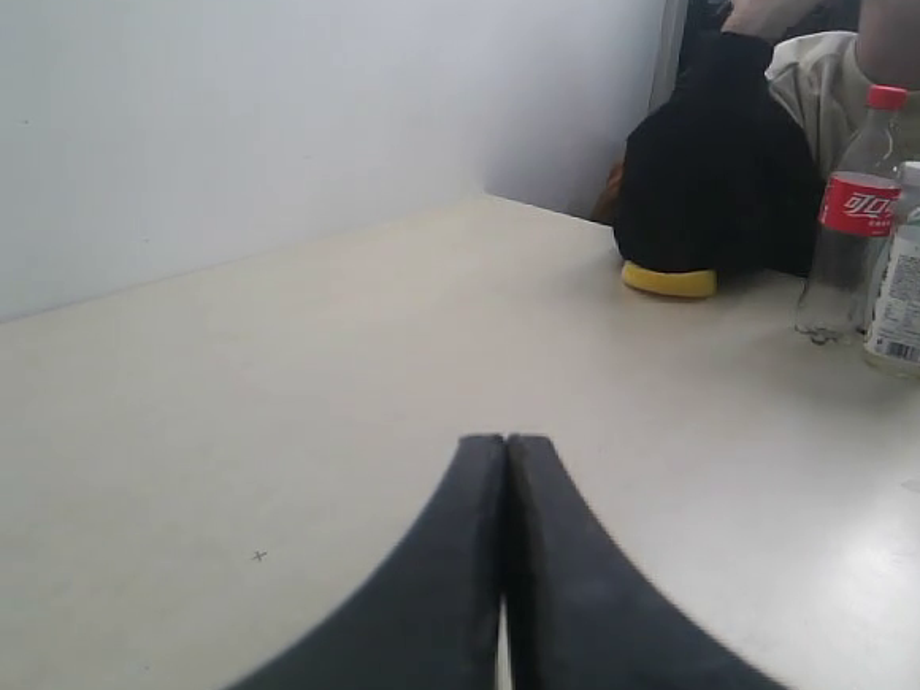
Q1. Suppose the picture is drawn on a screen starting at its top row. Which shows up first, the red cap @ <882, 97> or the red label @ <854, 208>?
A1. The red cap

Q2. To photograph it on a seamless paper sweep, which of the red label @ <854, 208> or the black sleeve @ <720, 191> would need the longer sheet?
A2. The black sleeve

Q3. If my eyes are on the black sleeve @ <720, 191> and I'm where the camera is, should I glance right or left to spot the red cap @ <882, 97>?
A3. Right

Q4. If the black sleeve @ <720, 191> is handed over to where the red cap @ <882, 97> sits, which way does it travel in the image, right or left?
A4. Right

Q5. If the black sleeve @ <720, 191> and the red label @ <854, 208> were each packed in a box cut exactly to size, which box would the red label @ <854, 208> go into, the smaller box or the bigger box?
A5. The smaller box

